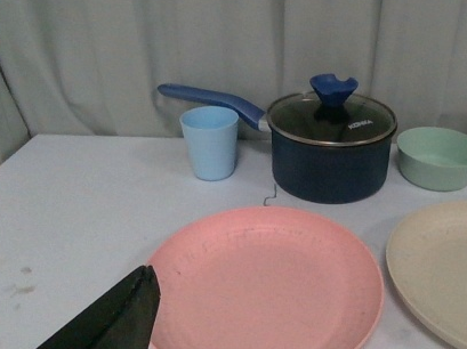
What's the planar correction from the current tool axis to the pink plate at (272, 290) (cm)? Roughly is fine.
left 3 centimetres / down 25 centimetres
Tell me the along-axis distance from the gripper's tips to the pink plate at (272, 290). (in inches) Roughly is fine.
10 inches
